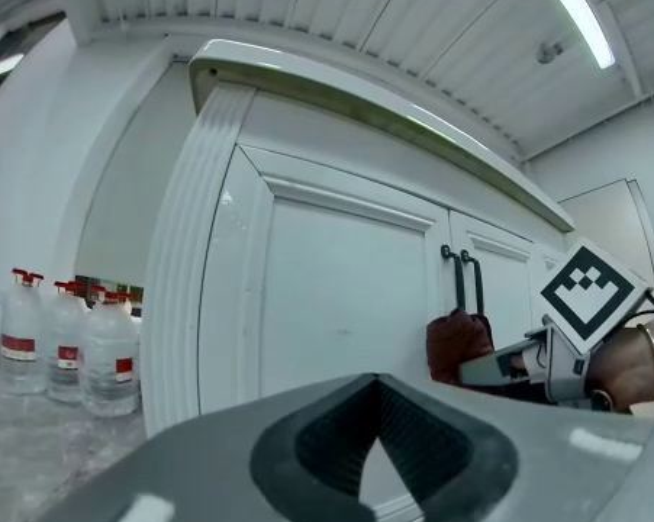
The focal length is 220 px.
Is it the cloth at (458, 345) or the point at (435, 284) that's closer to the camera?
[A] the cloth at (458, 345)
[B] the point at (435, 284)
[A] the cloth at (458, 345)
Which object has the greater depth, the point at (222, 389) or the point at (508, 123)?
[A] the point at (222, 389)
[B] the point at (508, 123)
[B] the point at (508, 123)
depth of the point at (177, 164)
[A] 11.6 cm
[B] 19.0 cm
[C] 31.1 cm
[B] 19.0 cm
